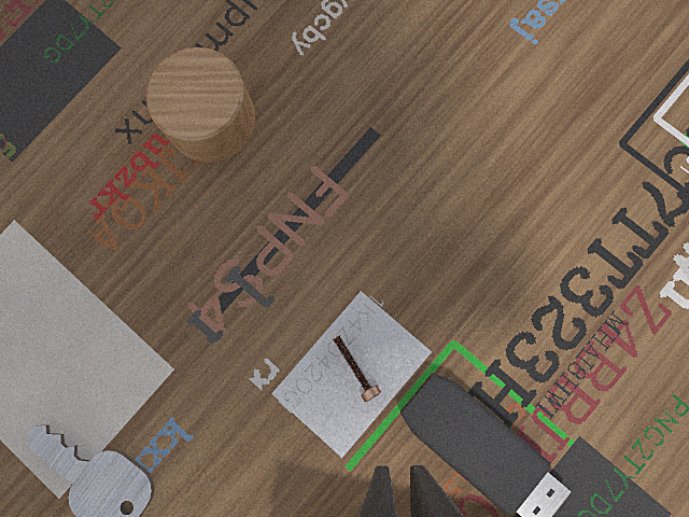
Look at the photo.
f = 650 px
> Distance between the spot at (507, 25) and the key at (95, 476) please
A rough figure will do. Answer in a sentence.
Going straight from the spot at (507, 25) to the key at (95, 476) covers 19 centimetres.
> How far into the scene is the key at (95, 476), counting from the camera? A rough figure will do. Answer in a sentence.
The distance between the camera and the key at (95, 476) comes out to 19 centimetres.
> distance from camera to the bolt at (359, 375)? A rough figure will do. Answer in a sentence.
The picture puts the bolt at (359, 375) at a depth of 19 centimetres.
